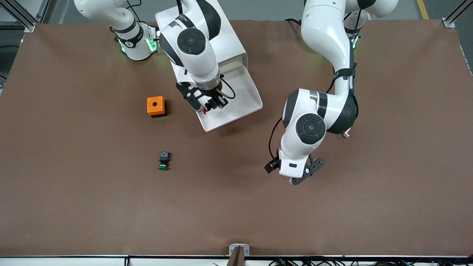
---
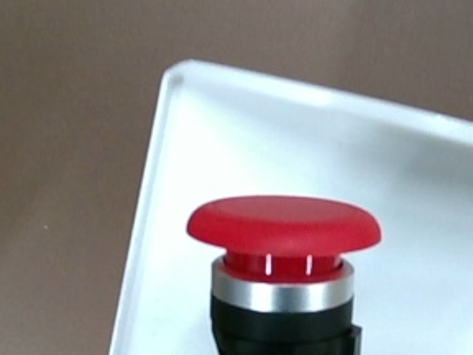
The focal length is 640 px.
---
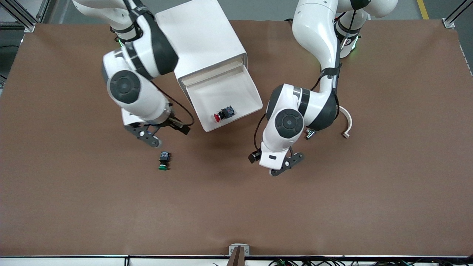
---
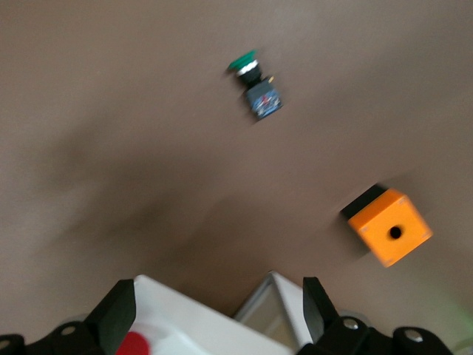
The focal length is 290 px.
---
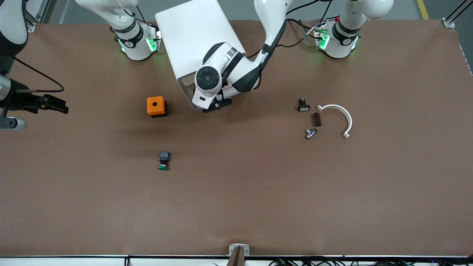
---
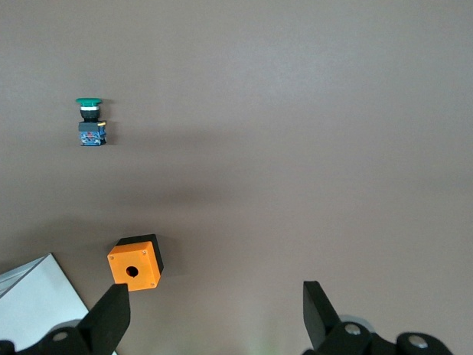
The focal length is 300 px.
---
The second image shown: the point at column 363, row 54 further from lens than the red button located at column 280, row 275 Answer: Yep.
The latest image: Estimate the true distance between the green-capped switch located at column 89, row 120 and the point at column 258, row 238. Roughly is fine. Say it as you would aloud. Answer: Fourteen inches.
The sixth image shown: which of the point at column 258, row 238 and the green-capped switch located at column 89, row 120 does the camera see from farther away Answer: The point at column 258, row 238.
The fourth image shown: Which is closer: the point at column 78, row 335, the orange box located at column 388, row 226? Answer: The point at column 78, row 335.
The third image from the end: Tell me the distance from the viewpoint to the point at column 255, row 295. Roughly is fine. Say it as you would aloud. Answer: Eighteen inches.
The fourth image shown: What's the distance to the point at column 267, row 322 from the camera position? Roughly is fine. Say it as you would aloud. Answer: Fifteen inches.
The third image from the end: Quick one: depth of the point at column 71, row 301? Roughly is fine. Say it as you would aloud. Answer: Seventeen inches.
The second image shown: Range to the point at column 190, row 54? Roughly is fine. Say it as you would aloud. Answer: Fourteen inches.
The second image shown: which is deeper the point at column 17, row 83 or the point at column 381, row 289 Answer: The point at column 17, row 83.
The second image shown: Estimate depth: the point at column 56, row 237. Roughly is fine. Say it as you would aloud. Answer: Fifteen inches.
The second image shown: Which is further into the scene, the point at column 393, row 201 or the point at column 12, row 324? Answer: The point at column 12, row 324.
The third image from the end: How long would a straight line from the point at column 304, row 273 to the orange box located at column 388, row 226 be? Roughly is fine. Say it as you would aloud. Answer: Six inches.
